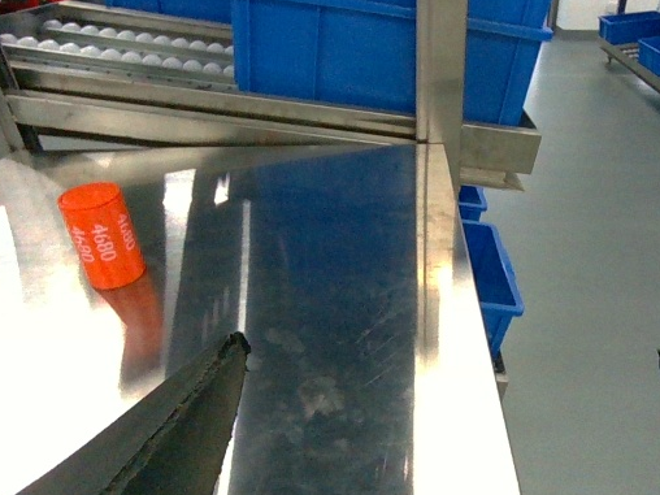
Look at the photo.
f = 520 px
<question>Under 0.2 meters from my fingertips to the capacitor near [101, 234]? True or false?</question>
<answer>False</answer>
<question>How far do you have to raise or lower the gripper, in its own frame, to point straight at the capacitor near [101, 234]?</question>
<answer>0.149 meters down</answer>
